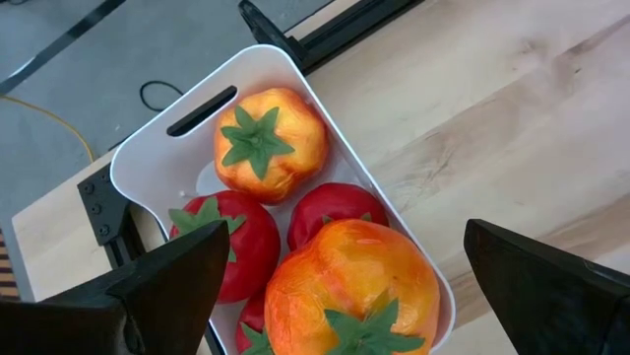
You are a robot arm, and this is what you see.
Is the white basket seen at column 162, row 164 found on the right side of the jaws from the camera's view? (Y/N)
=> N
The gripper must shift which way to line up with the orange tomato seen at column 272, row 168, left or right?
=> left
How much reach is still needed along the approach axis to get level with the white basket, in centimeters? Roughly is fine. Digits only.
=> 12
